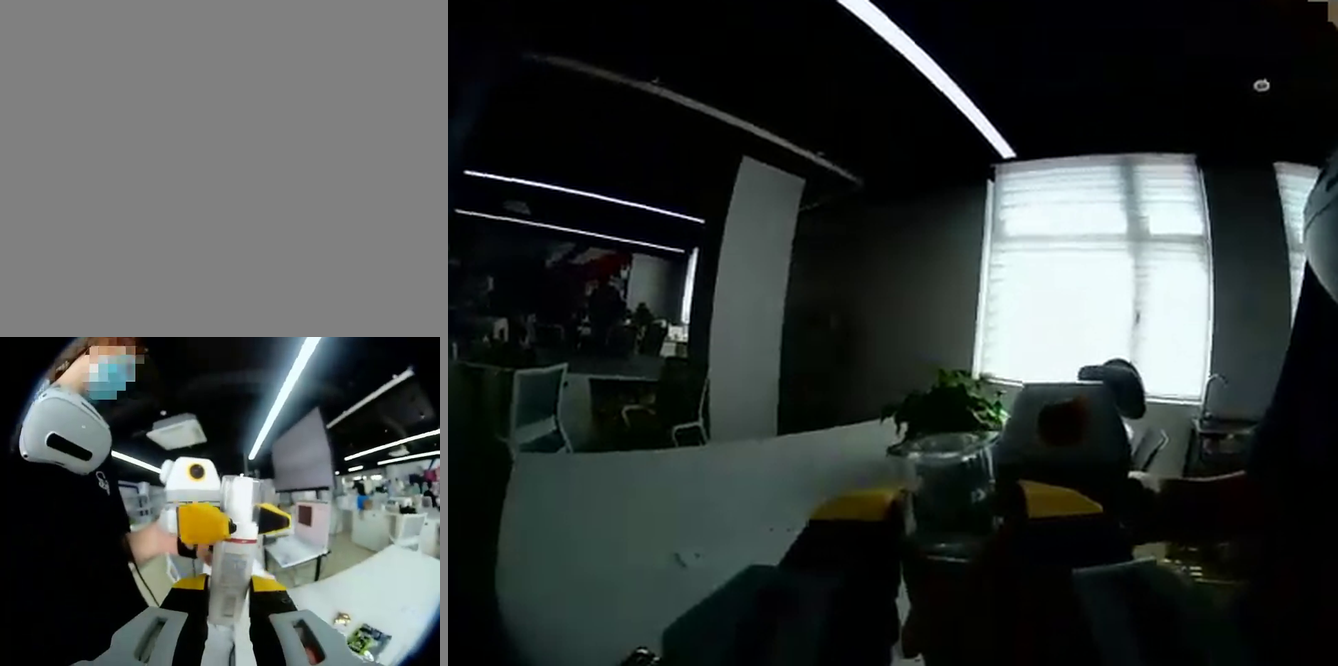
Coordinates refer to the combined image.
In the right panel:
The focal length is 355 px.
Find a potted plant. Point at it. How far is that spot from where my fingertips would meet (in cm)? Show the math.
Where the fingertips would meet: at (941, 460), depth: about 12.4 cm
Potted plant: at (946, 404), depth: about 112.5 cm
Ahead = object depth - fingertip depth = 112.5 - 12.4 = 100.1 cm
Right of the fingertips: about -0.6 cm
Down from the fingertips: about 21.0 cm
Straight-line distance = sqrt(ahead^2 + right^2 + down^2) = sqrt(100.1^2 + (-0.6)^2 + 21.0^2) = 102.3 cm
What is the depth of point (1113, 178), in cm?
233.0
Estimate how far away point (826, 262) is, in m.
3.69
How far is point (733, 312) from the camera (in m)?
2.57
